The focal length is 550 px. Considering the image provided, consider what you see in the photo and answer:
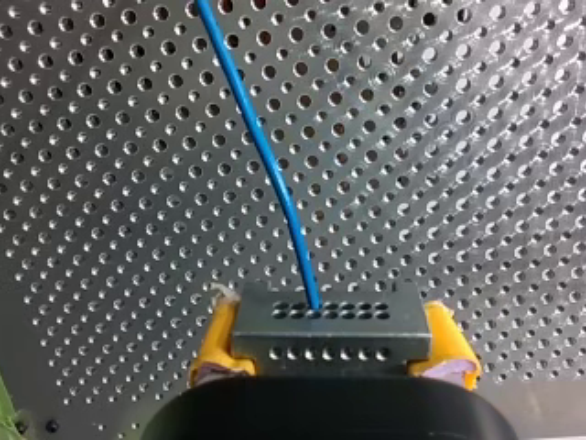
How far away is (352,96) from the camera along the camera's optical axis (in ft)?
1.154

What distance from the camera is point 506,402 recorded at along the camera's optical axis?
437 mm

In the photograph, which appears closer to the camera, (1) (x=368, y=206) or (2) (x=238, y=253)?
(1) (x=368, y=206)

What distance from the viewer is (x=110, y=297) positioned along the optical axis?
430 millimetres

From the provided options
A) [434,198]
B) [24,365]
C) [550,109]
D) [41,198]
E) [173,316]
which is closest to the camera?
[550,109]

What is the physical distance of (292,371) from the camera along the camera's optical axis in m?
0.115

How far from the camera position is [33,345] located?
456mm

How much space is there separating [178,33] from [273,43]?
59mm

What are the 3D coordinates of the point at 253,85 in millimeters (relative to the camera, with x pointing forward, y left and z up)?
(355, 25, 85)

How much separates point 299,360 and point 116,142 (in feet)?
0.992

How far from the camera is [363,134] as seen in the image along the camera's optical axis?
361 mm

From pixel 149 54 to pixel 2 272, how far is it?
0.679 feet

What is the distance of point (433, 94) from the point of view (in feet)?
1.138

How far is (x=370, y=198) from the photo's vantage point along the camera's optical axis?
0.378 m

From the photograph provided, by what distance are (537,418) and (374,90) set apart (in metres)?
0.302

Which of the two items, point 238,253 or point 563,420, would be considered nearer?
point 238,253

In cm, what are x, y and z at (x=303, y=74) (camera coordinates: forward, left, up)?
(35.2, -0.7, 9.2)
